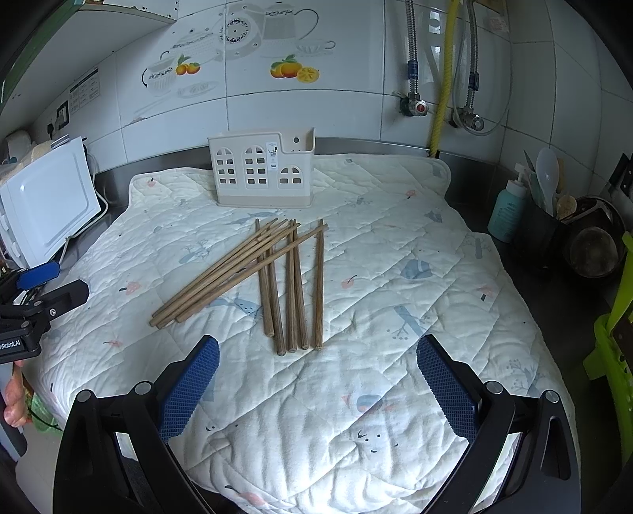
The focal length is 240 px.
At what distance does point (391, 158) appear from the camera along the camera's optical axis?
1.474ft

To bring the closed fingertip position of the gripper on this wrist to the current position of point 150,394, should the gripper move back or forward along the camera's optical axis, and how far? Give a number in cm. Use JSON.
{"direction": "back", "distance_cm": 7.1}

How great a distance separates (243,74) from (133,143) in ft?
1.144

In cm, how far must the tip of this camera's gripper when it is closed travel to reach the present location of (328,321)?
10.9

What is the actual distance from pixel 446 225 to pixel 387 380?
323 mm

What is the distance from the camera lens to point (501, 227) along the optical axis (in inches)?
14.58

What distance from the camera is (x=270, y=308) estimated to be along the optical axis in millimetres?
245

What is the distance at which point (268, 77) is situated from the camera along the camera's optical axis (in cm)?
37.6

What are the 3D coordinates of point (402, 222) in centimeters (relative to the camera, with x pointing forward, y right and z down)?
(39.6, 14.8, -7.9)

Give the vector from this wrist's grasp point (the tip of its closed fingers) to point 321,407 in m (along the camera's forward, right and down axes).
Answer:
(0.038, 0.003, 0.071)

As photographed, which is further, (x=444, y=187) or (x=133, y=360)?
(x=444, y=187)

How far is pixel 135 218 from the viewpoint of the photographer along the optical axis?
430 millimetres

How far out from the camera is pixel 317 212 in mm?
422

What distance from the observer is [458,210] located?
465mm

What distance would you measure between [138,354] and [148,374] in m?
0.031

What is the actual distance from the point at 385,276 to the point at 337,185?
0.911ft

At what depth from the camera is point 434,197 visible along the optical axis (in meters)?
0.484

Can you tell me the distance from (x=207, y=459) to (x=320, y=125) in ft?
1.814

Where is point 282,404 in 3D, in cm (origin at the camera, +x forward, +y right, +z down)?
(16.9, -2.6, 10.7)

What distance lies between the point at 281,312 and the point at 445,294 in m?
0.189

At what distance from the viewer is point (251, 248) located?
12.75 inches

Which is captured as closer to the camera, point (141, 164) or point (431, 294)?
point (431, 294)

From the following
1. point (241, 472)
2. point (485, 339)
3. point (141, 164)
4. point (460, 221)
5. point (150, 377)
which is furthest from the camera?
point (141, 164)

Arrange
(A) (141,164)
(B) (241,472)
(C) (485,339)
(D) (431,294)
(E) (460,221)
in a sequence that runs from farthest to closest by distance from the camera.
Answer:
(A) (141,164)
(E) (460,221)
(D) (431,294)
(C) (485,339)
(B) (241,472)

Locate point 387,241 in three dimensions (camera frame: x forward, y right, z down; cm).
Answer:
(34.9, 10.6, -4.1)

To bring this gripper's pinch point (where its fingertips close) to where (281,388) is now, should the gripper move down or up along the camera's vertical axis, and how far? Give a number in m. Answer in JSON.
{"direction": "down", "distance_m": 0.062}

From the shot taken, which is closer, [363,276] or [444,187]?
[363,276]
